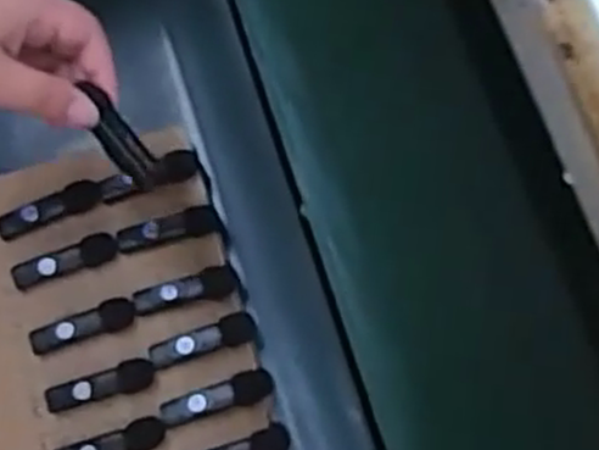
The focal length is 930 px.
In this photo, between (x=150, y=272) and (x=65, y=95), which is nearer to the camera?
(x=65, y=95)

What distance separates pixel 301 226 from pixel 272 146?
62 millimetres

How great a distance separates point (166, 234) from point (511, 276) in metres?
0.222

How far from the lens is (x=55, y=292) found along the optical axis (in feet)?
1.926

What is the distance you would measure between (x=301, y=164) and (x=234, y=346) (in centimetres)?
15.2

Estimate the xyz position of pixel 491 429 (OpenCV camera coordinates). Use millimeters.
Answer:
(120, 127, 591)

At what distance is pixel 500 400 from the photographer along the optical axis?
0.592m

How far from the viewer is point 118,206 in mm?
600

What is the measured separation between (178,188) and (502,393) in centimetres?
24.3

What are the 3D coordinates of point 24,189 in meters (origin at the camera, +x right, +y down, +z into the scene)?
(-0.176, -0.023, 0.599)

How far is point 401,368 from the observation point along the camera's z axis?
617 mm

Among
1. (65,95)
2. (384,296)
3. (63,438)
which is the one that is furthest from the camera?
(384,296)

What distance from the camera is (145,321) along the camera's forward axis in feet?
1.925

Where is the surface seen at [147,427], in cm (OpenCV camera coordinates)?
(-9.0, 12.0, 56.5)

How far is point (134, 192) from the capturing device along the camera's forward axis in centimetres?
60.3

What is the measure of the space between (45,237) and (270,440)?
7.48 inches

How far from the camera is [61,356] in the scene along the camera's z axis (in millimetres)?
579

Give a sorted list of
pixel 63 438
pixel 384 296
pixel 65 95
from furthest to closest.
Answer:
pixel 384 296 > pixel 63 438 > pixel 65 95

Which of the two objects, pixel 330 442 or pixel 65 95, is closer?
pixel 65 95

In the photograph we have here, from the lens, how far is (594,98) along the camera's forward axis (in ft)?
0.610

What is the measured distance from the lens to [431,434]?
1.979 feet

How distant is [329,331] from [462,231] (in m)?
0.112

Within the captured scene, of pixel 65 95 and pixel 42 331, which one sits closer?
pixel 65 95
